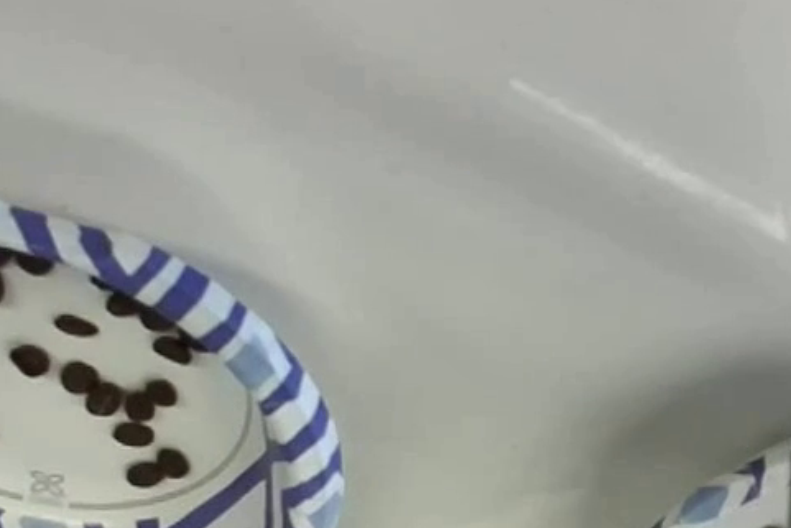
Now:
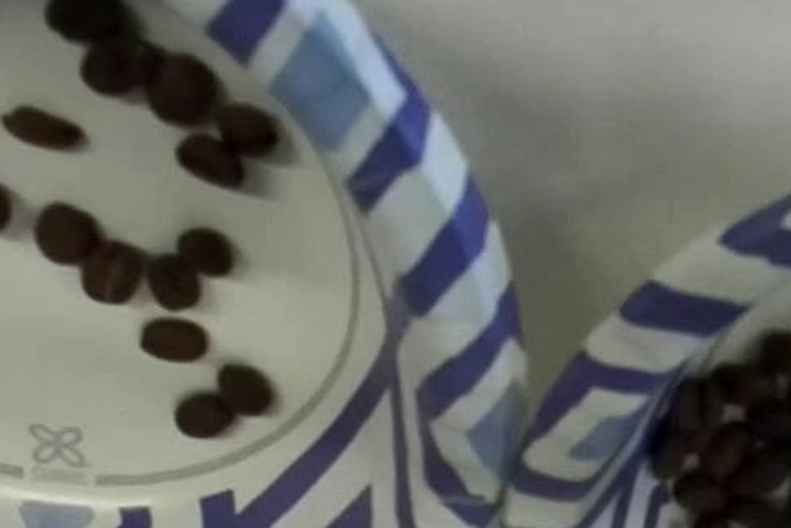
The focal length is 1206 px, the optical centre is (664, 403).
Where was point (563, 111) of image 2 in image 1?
[377, 339]
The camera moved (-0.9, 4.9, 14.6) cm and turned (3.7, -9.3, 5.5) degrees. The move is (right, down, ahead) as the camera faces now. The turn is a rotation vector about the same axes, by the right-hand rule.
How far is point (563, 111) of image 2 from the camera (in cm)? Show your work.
Same point in image 1: (377, 339)
Lens distortion: small
Without the rotation = (377, 339) rotated by (-3.7, 9.3, -5.5) degrees = (577, 435)
Shift in y = 435 - 111 = 324 px
Pixels from centre = 435 - 403 = 32 px
Depth = (focal length * move down - pixels from centre * move ahead) / shift = (1206 * 4.9 - 32 * 14.6) / 324 = (5909.4 - 467.2) / 324 = 5442.2 / 324 = 16.8 cm
